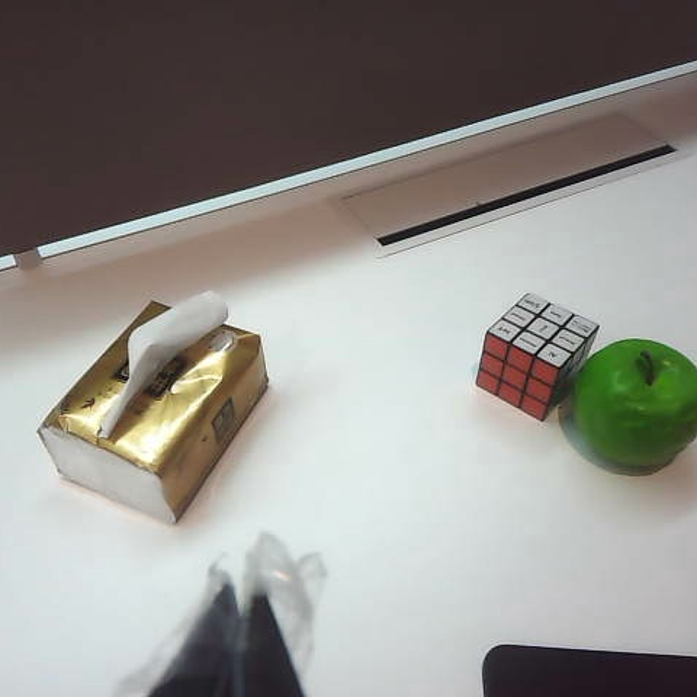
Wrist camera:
Q1. How far the fingers are from the gold tissue box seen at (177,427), in cm? Tell me briefly.
A1. My estimate: 33.6 centimetres.

Q2. If the end effector travels 10 centimetres straight along where it's pointed, does it stop short of the glossy green apple? True or false?
A2. true

Q3. quick check: the glossy green apple left or right of the tool tip
Tell me briefly.
A3. Hmm, right.

